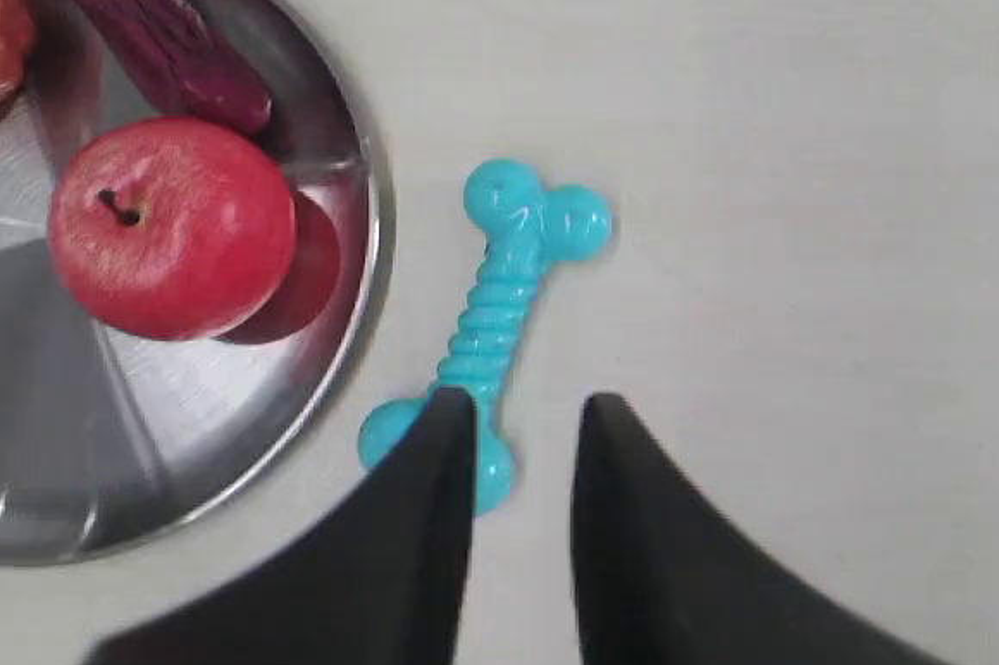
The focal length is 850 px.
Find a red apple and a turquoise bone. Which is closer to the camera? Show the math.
Red apple: pixel (174, 226), depth ≈ 28.6 cm
Turquoise bone: pixel (490, 309), depth ≈ 33.1 cm
Depths: 28.6 < 33.1
Closer: red apple
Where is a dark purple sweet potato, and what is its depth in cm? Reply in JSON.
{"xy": [154, 24], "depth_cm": 34.2}
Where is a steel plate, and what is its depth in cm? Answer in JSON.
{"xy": [288, 397], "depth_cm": 33.8}
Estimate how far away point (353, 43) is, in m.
0.369
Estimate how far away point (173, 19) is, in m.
0.351
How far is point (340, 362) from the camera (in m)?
0.332
